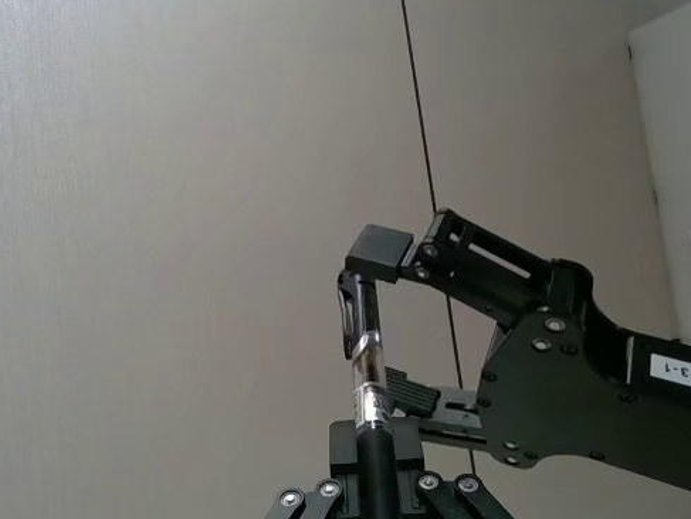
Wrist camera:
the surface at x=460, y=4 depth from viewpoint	591 millimeters
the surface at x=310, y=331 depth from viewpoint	428 millimeters
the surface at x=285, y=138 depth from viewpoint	440 millimeters
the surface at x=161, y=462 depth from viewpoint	351 millimeters
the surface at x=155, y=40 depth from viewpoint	389 millimeters
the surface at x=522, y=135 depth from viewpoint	622 millimeters
